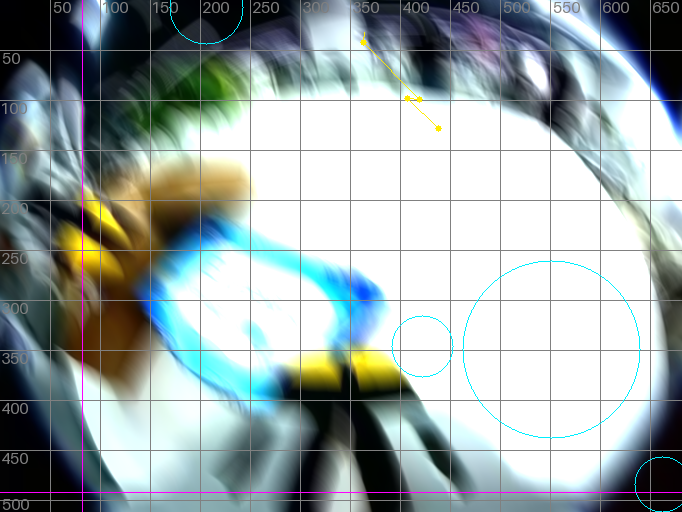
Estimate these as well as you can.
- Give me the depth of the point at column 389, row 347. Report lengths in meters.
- 0.14 meters.
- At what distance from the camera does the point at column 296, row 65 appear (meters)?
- 3.98 meters.
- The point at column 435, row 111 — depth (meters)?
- 0.49 meters.
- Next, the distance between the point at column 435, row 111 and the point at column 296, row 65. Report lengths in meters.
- 5.58 meters.
